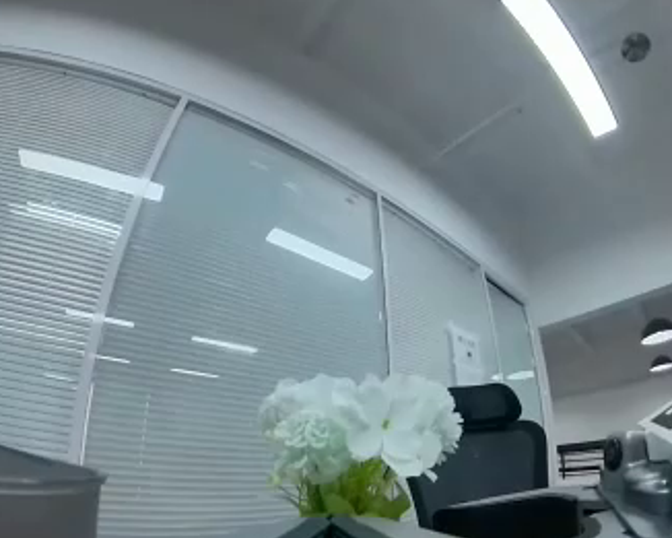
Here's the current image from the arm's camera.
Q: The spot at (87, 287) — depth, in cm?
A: Depth: 72.7 centimetres.
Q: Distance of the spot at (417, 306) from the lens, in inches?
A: 61.1 inches.
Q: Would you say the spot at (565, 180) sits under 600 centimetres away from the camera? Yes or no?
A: Yes.
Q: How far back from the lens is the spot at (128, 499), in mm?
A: It's roughly 525 millimetres from the lens.
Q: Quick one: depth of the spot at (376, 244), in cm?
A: 156.7 centimetres from the camera.
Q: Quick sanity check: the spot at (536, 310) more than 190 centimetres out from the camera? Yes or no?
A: Yes.
